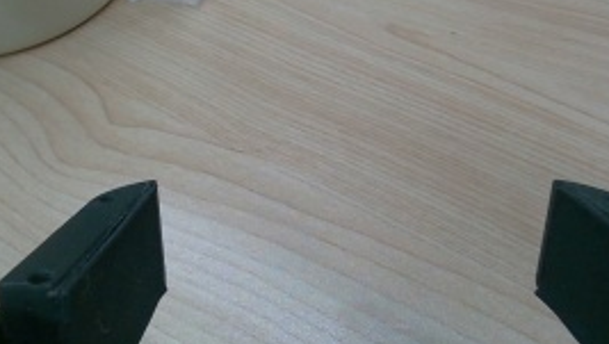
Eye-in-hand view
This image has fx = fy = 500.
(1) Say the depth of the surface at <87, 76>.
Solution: Its depth is about 222mm.
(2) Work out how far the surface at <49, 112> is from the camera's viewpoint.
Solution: Maybe 210mm.
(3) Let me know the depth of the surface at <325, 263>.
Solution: Roughly 160mm.
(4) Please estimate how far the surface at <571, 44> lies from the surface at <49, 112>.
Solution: Roughly 224mm in a straight line.
